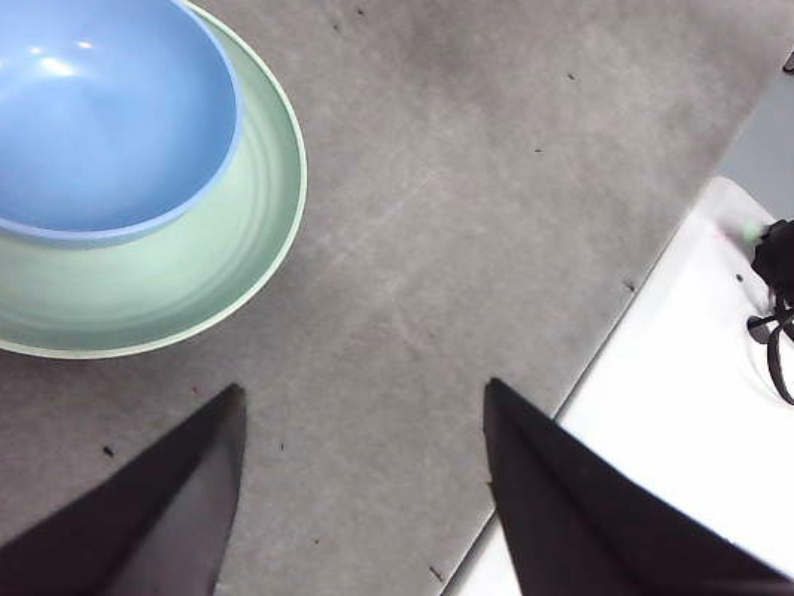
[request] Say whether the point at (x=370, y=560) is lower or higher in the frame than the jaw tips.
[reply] lower
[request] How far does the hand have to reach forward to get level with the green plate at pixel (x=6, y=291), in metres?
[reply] 0.148 metres
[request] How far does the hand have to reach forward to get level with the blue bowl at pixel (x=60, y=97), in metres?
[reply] 0.214 metres
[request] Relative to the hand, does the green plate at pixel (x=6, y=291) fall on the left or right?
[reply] left
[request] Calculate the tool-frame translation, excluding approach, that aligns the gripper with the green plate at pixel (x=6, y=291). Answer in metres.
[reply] 0.148 metres left / 0.046 metres down
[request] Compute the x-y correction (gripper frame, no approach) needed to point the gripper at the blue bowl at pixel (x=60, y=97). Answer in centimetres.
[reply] 14.4 centimetres left / 2.2 centimetres up
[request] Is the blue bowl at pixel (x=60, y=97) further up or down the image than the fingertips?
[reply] up
